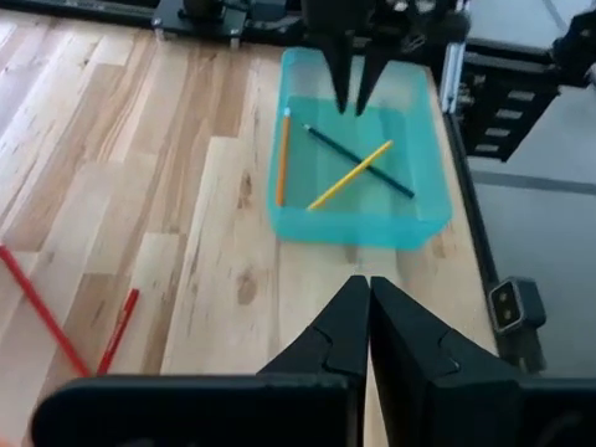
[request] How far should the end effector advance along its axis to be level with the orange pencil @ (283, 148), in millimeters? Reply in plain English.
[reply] Measured along the approach axis, the fingertips are short of the orange pencil @ (283, 148) by 404 millimeters.
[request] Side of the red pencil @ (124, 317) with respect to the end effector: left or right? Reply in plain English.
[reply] In the photo, the red pencil @ (124, 317) is found to the left of the gripper.
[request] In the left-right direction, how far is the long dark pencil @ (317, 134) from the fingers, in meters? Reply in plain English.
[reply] Measured left/right from the fingertips, the long dark pencil @ (317, 134) sits 0.04 meters to the left.
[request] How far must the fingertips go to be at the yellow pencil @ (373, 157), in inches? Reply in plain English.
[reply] The gap from the gripper tips to the yellow pencil @ (373, 157) is around 16 inches.
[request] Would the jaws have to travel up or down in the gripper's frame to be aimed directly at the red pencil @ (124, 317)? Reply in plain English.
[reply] For pointing at the red pencil @ (124, 317), the required vertical shift in the gripper's own frame is down.
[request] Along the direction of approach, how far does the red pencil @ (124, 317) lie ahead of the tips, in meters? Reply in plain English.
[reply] To be level with the red pencil @ (124, 317), the gripper must still advance 0.21 meters.
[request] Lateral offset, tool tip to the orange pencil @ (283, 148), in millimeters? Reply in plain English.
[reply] Laterally, the orange pencil @ (283, 148) lies away from the gripper tips by 79 millimeters to the left.
